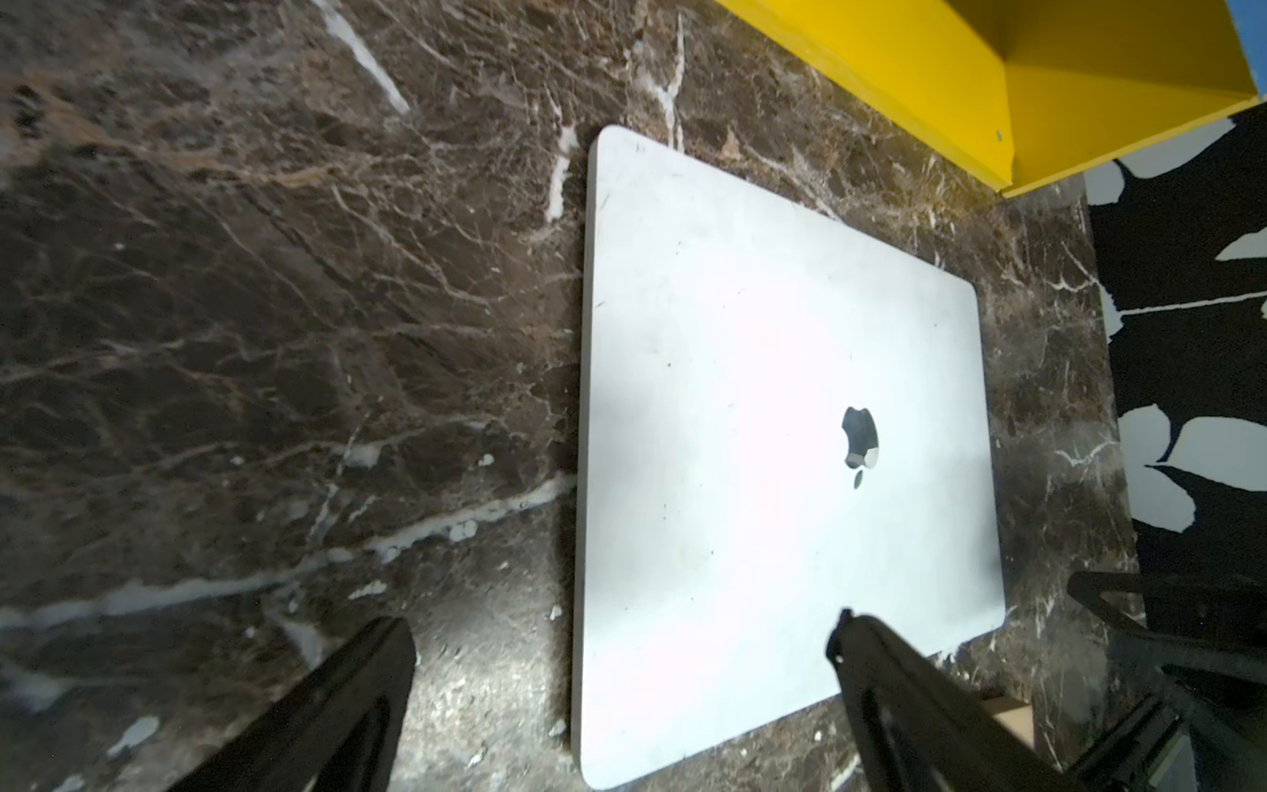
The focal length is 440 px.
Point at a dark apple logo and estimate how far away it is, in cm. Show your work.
Pixel: (860, 424)
Edges: (857, 410), (863, 466)
Size in pixels = √((863 - 857)² + (466 - 410)²) = 56 px
True size ≈ 2.6 cm
Depth = focal length × true size / size in pixels = 440 × 2.6 / 56 = 20.4 cm
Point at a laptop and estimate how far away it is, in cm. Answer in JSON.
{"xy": [789, 485], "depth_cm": 19.3}
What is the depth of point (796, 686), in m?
0.186
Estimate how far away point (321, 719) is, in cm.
6.8
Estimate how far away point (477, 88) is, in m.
0.153
